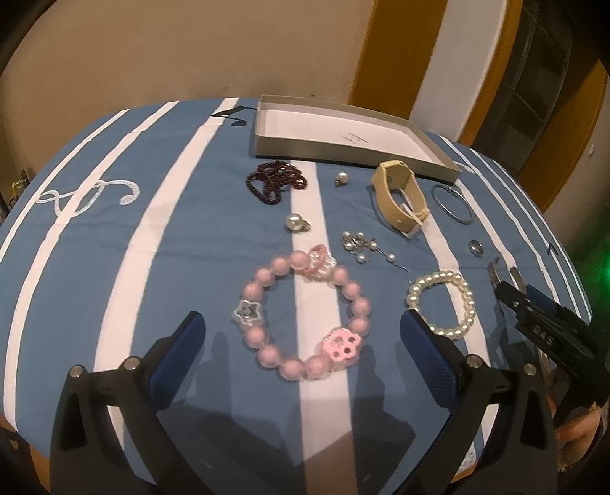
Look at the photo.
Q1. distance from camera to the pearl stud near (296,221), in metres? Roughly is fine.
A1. 0.18

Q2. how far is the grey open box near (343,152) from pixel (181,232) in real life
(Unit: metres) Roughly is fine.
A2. 0.19

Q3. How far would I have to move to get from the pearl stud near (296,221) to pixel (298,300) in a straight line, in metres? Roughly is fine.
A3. 0.06

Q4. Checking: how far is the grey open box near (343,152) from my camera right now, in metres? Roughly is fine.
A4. 0.25

